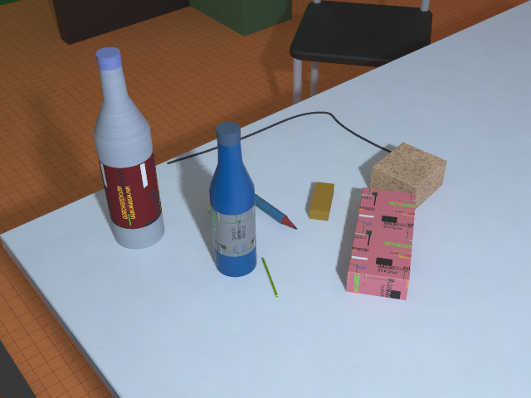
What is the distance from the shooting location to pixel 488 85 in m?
1.370

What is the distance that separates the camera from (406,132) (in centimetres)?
124.5

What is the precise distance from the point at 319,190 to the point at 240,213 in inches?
8.99

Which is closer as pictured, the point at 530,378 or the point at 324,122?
the point at 530,378

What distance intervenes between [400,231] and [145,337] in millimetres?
383

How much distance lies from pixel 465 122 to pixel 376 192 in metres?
0.327

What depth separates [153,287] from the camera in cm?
95.4

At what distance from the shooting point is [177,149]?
255.8cm

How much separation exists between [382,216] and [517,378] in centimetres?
29.2

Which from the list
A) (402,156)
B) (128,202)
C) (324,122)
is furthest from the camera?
(324,122)

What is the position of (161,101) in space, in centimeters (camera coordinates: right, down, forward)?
(-43.0, -40.3, 283.0)

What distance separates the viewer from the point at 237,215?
2.939 ft

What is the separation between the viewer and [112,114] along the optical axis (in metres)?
0.887

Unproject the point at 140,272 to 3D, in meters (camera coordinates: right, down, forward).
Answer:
(-0.178, 0.105, 0.978)

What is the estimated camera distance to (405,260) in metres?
0.932

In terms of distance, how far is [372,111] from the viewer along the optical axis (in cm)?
130.2

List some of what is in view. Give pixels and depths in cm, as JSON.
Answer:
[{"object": "box", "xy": [409, 172], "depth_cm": 106.8}, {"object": "block", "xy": [321, 201], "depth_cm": 106.6}]

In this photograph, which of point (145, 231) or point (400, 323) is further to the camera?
point (145, 231)
